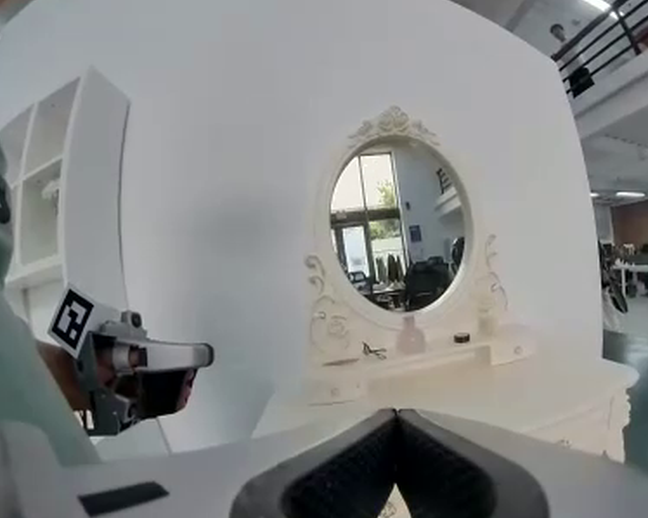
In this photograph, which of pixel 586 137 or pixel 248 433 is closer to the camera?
pixel 248 433

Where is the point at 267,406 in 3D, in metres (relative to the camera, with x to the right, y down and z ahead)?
(-0.190, 0.443, 0.749)

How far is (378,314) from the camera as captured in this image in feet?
2.59

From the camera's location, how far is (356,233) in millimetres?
839

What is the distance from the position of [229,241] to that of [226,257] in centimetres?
4.9

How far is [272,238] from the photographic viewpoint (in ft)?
2.72

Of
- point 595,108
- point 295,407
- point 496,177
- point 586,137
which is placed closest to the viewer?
point 295,407

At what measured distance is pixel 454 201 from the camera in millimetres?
826

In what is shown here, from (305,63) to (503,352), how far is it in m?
1.19

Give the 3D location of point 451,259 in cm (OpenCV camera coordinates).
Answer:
(42.8, -0.6, 81.7)

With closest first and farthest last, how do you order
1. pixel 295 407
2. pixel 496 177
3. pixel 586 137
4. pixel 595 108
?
pixel 295 407
pixel 496 177
pixel 595 108
pixel 586 137

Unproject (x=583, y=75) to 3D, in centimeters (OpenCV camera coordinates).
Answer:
(298.0, -246.8, 190.7)

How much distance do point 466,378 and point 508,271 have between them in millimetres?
412

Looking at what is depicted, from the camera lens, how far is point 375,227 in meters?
0.84

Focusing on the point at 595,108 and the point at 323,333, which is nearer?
the point at 323,333

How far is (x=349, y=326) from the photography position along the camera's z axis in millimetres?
790

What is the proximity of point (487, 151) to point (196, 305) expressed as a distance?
1.12m

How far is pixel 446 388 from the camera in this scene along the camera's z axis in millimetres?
604

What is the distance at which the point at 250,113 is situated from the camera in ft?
2.82

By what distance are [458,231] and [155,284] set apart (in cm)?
104.0

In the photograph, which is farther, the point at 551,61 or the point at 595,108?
the point at 595,108

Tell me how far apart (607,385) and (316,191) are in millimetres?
983

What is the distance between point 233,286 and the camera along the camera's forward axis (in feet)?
2.72
